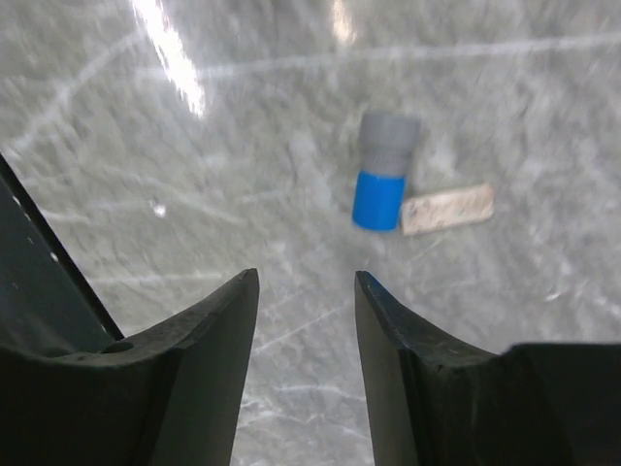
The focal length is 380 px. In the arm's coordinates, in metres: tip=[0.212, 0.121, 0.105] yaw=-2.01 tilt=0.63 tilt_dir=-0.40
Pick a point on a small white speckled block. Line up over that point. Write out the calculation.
Small white speckled block: pixel (444, 209)
Going straight down, the gripper lands at: (316, 223)
Offset right in the picture: about 0.077 m
Offset up in the picture: about 0.011 m
Picture right, in the arm's axes = (cos(yaw), sin(yaw)) = (cos(-2.01), sin(-2.01)) = (-0.425, -0.905)
Picture up, in the arm's axes = (-sin(yaw), cos(yaw)) = (0.905, -0.425)
Move = offset right * picture right + offset up * picture up = 0.077 * (-0.425, -0.905) + 0.011 * (0.905, -0.425) = (-0.023, -0.074) m
New position = tip + move = (0.212, 0.121) + (-0.023, -0.074) = (0.189, 0.047) m
Length of the move = sqrt((-0.023)^2 + (-0.074)^2) = 0.077 m
Lined up to begin with (within 0.02 m)? 0.077 >= 0.02, so no
